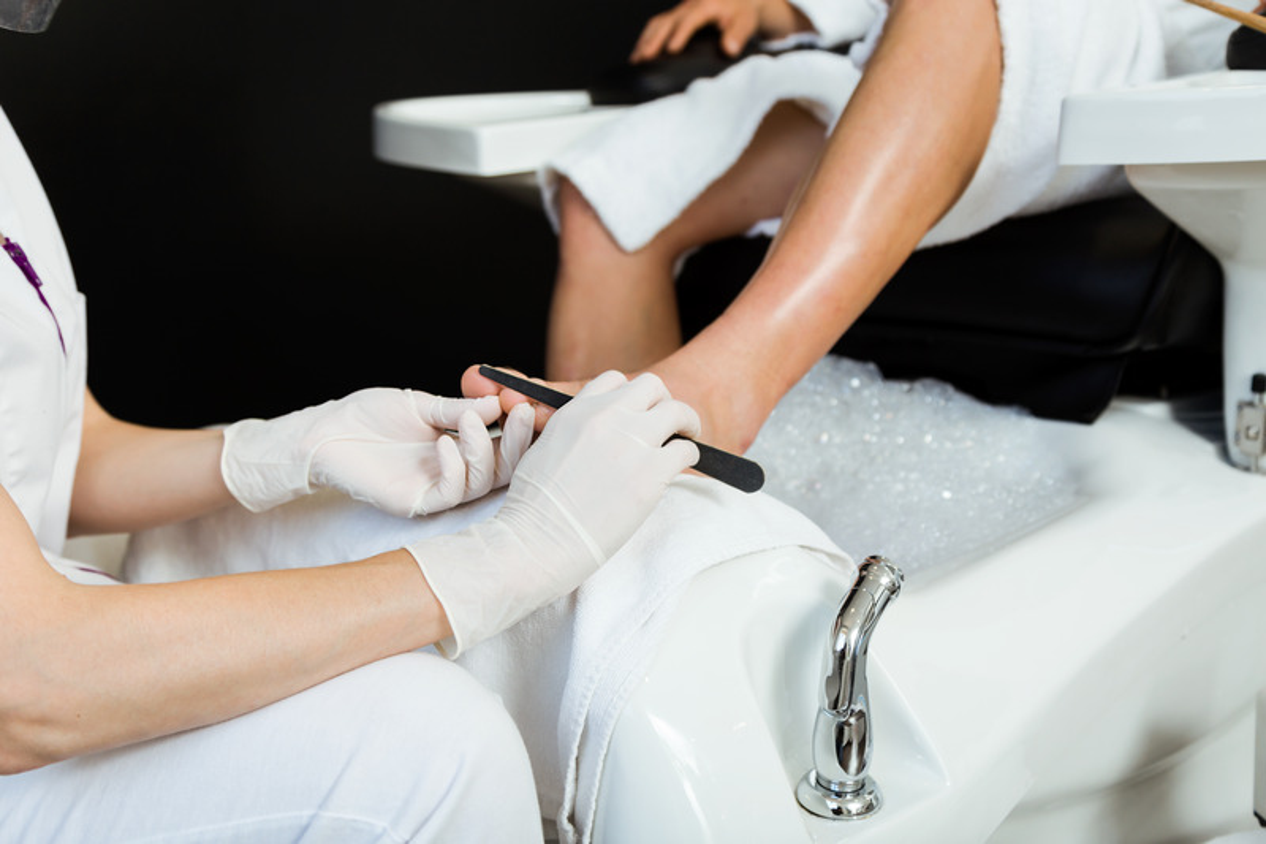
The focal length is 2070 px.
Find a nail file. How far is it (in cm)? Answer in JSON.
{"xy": [708, 455], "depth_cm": 119.8}
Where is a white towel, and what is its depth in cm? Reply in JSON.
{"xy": [554, 642], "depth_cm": 115.6}
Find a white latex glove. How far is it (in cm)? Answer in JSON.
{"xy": [375, 452], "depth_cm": 125.7}
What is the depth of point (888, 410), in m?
1.60
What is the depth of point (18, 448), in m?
1.22
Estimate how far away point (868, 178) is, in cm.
137.9
